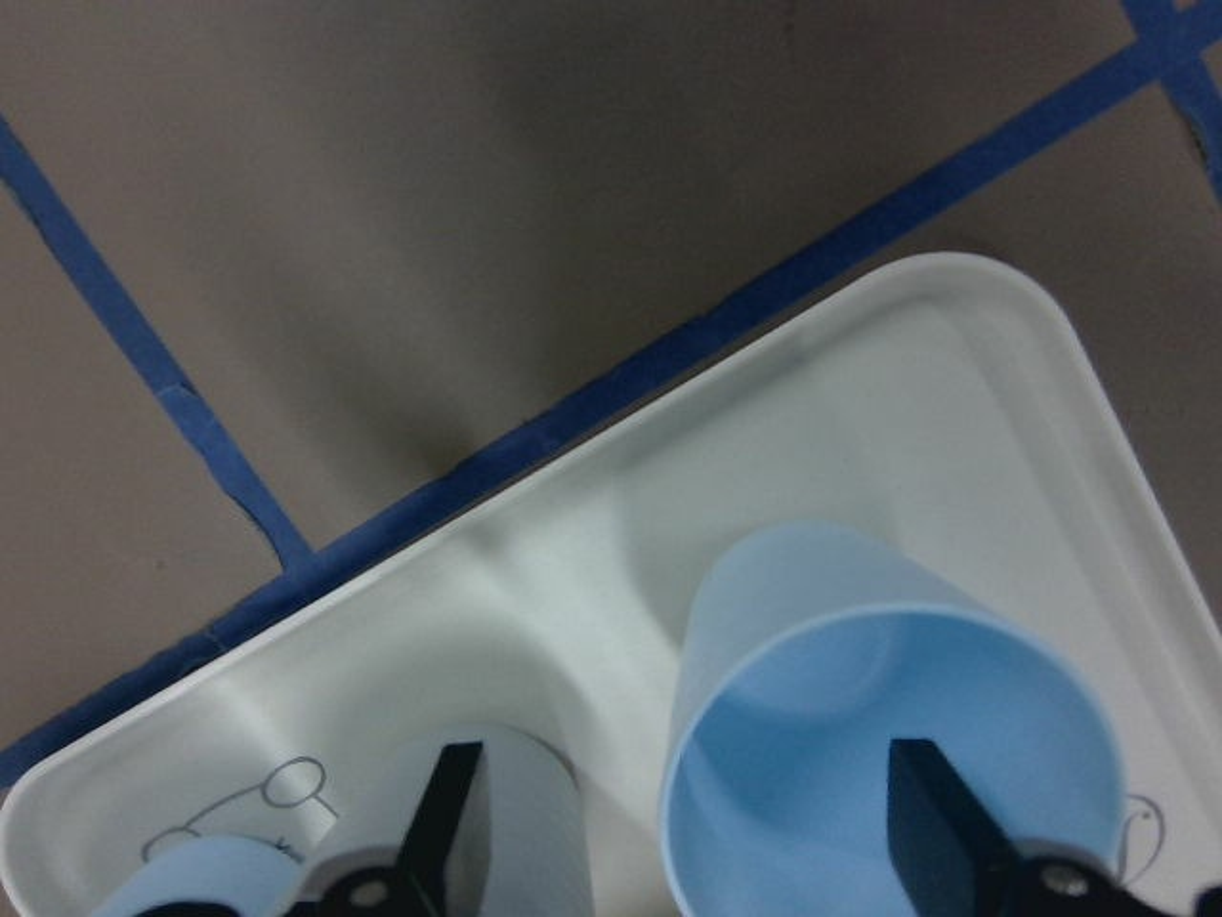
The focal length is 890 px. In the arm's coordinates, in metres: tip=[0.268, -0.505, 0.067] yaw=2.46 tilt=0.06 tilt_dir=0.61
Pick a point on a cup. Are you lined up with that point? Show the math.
Cup: pixel (829, 650)
Going straight down, the gripper lands at: (684, 779)
Offset right in the image ≈ 0.040 m
Offset up in the image ≈ -0.002 m
Image right, in the arm's axes = (cos(yaw), sin(yaw)) = (cos(2.46), sin(2.46)) = (-0.777, 0.630)
Image up, in the arm's axes = (-sin(yaw), cos(yaw)) = (-0.630, -0.777)
Move = offset right × image right + offset up × image up = 0.040 × (-0.777, 0.630) + (-0.002) × (-0.630, -0.777) = (-0.030, 0.027) m
New position = tip + move = (0.268, -0.505) + (-0.030, 0.027) = (0.238, -0.478) m
Length of the move = √((-0.030)² + 0.027²) = 0.040 m
Lined up (within 0.02 m)? 0.040 ≥ 0.02, so no
